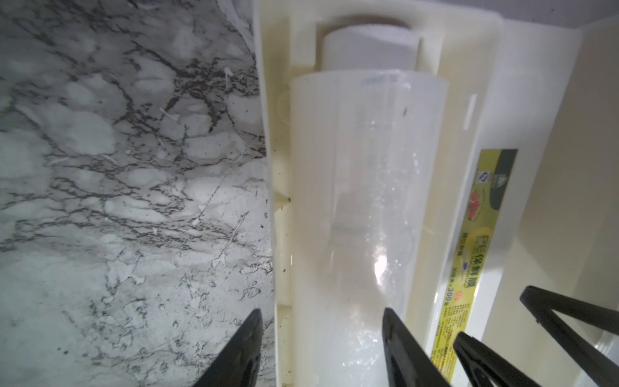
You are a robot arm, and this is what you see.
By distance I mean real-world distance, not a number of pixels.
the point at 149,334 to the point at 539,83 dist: 27.8 cm
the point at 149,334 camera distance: 14.6 cm
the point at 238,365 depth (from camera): 7.0 cm
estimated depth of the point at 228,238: 13.4 cm
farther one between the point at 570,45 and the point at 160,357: the point at 160,357
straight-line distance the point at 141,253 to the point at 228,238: 4.9 cm
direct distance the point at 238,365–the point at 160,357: 13.3 cm
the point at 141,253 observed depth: 12.6 cm
